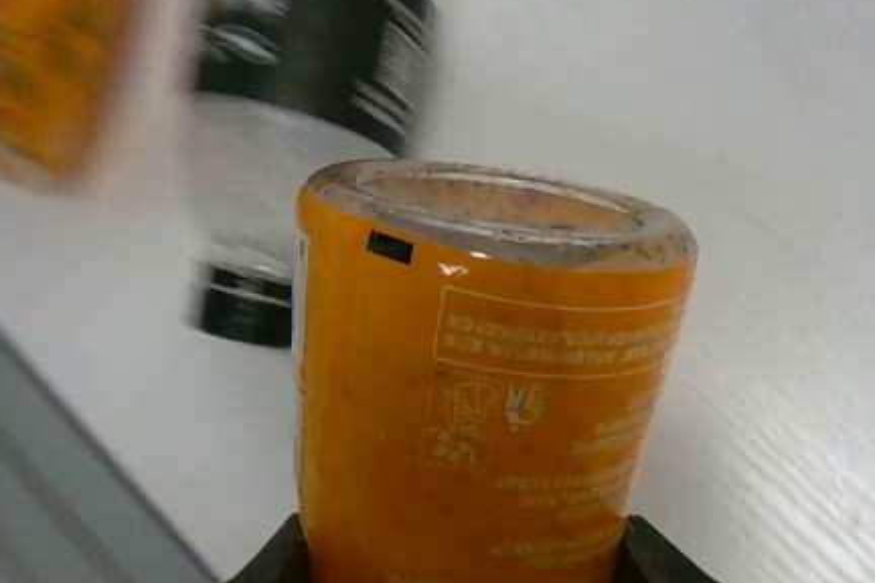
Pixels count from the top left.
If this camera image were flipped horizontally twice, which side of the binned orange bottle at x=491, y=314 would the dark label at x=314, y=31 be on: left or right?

left

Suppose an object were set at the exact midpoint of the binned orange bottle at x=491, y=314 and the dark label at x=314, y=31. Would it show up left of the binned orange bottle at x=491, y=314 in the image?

yes

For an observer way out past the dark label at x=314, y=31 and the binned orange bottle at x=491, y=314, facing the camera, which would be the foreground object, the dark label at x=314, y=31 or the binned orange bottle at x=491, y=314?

the dark label

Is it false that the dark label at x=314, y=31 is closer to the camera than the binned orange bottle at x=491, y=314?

yes

